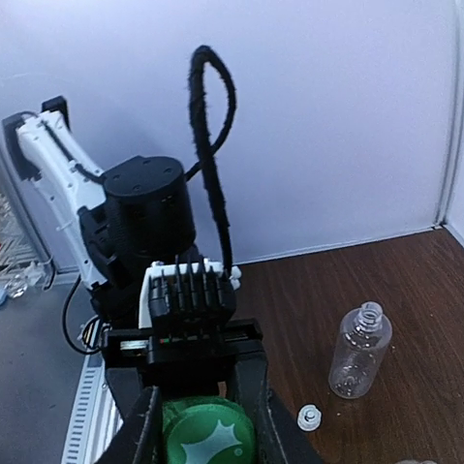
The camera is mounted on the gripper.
Question: With the camera turned upside down around its lens axis, which side of the green cap located at (208, 429) would the bottle located at (365, 333) be on, right or left?
[A] left [B] right
Answer: [A]

Question: Seen from the camera, is the motion left or right when the hand shifts sideways from where the green cap located at (208, 429) is to where the white cap located at (309, 417) is?
[A] left [B] right
Answer: [B]

Question: Should a planner that only sees the right half of the picture be able to grasp the bottle located at (365, 333)?
[A] no [B] yes
Answer: [B]

Question: Were the two exactly the same model, which would appear tinier in this gripper's view, the green cap located at (208, 429) or the white cap located at (309, 417)?
[A] the green cap [B] the white cap
Answer: [B]

Question: For the white cap located at (309, 417) and the green cap located at (208, 429) to be equally far from the camera by moving only the white cap located at (309, 417), should the white cap located at (309, 417) go away from the camera or toward the camera?
[A] toward the camera [B] away from the camera
Answer: [A]

